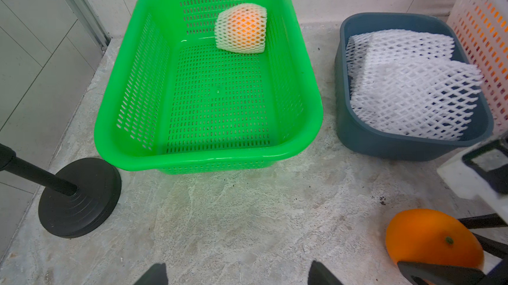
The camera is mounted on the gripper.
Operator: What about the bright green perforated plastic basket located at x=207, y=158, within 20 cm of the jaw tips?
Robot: Yes.
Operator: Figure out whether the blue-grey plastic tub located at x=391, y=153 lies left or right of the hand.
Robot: right
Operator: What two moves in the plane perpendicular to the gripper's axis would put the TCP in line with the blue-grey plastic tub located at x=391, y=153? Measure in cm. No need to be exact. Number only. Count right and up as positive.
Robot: 21, -3
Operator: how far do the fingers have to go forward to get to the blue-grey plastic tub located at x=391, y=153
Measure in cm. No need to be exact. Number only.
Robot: 18
